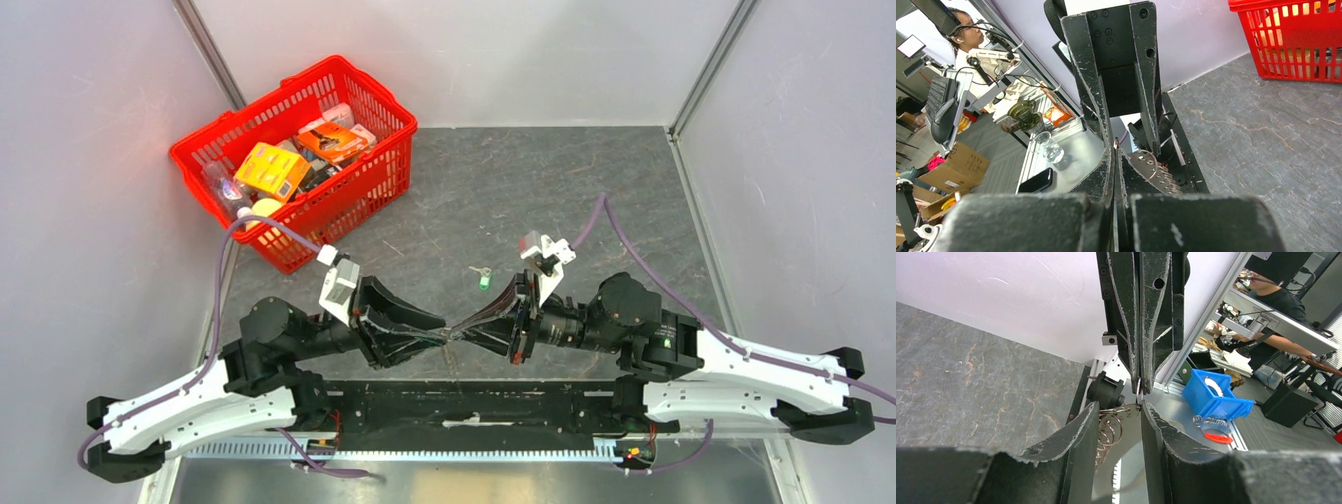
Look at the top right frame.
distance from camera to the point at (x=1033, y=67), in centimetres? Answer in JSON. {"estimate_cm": 70.4}
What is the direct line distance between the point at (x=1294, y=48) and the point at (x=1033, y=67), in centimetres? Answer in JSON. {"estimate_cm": 67.5}
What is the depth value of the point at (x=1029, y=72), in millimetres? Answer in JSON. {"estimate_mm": 713}
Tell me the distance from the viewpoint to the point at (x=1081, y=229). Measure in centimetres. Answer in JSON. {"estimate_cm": 3.6}
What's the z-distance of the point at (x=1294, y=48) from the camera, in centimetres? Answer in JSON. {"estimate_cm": 46.9}
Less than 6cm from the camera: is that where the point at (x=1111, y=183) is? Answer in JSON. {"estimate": false}
